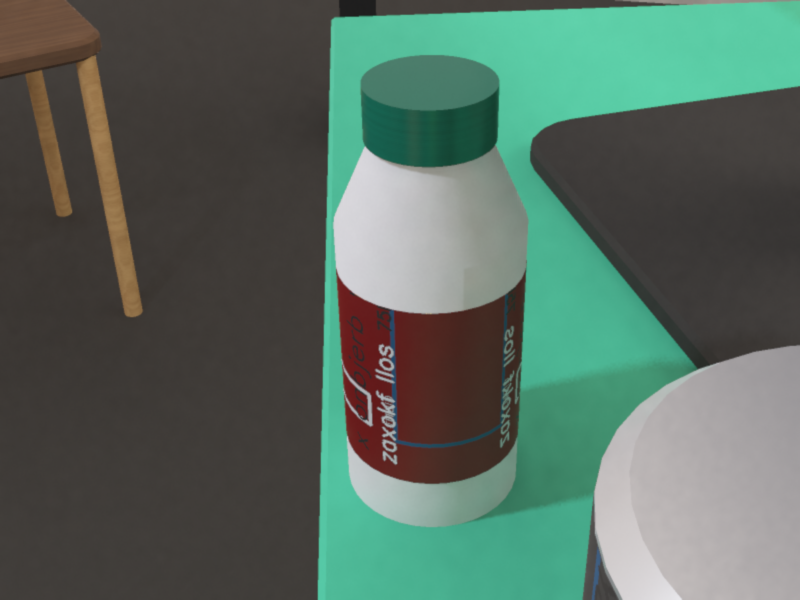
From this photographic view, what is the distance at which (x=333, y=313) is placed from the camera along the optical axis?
14.28 inches

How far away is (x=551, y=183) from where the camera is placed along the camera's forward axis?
422mm

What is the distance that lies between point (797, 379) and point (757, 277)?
0.696 feet

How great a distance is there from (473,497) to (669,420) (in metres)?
0.138

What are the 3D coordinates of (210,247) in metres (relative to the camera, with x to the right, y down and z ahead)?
(-0.331, -0.092, 1.937)

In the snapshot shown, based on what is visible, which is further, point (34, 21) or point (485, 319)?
point (34, 21)

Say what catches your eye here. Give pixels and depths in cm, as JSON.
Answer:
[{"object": "bottle", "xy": [431, 295], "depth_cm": 24.3}]

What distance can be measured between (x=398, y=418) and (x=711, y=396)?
122 millimetres

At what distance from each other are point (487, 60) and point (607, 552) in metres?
0.431

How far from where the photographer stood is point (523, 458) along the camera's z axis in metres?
0.303

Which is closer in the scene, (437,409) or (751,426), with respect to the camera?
(751,426)

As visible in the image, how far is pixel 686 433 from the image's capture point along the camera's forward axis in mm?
145

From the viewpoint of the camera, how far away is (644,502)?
135mm

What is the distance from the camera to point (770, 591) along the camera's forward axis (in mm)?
123

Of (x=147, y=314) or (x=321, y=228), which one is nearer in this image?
(x=147, y=314)

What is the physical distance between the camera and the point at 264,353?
167.8 cm

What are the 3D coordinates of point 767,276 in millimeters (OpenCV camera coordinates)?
(118, -8, 357)

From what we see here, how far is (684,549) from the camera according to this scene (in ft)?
0.422
